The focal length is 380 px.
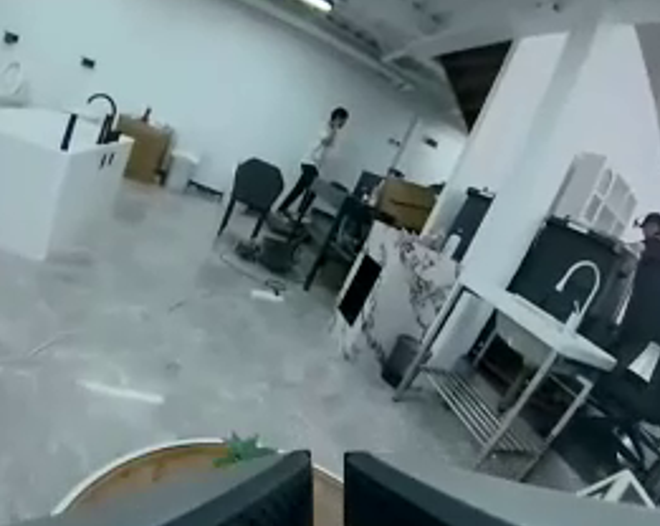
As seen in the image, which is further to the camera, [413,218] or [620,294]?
[413,218]

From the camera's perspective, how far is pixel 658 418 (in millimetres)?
1268

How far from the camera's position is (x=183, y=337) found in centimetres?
163.5

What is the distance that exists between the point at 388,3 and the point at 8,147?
3.42 m

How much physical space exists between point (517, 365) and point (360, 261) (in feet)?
3.64

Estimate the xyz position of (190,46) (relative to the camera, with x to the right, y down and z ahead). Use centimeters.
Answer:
(-165.1, -260.8, 408.7)

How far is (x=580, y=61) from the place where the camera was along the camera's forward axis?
1834 mm

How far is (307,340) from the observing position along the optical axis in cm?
220.1

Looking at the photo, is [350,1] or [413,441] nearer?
[413,441]

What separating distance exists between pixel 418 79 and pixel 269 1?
83.06 inches

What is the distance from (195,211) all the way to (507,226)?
2.98 metres

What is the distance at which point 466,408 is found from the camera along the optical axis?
5.583 ft

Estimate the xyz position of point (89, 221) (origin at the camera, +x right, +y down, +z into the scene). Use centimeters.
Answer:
(-154.9, -27.7, 221.5)

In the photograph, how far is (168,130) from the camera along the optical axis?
4.17 meters

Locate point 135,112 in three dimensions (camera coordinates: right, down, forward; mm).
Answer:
(-2339, -1834, 4147)

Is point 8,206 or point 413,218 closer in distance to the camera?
point 8,206

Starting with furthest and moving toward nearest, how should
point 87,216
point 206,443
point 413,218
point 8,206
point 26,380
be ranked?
1. point 413,218
2. point 87,216
3. point 8,206
4. point 26,380
5. point 206,443

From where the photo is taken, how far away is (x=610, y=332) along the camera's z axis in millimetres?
1647

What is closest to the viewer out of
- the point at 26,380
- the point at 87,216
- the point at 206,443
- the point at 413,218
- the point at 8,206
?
the point at 206,443

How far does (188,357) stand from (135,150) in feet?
10.43

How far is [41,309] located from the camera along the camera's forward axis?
1.29 metres

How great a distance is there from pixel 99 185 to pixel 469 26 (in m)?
3.16

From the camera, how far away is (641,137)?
3.40m
